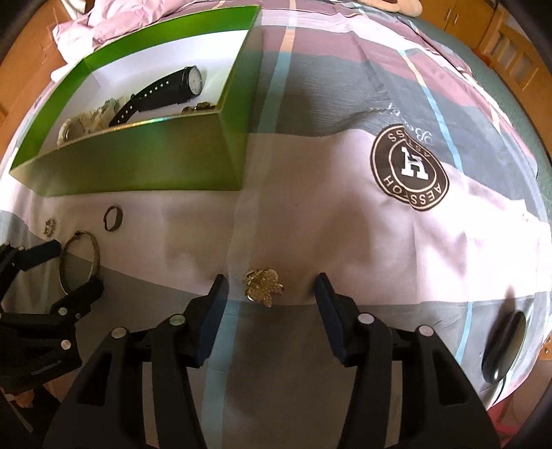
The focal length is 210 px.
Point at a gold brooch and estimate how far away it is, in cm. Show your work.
Pixel: (261, 283)
Edges: (246, 288), (283, 288)
Apparent span = 283 - 246 = 37 px
Physical span ≈ 2.2 cm
Depth = focal length · physical span / apparent span = 210 · 2.2 / 37 = 12.5 cm
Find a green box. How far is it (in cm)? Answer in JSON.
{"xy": [183, 152], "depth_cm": 9.9}
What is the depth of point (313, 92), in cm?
17.4
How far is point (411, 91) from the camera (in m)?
0.187
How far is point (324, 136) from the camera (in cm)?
15.6
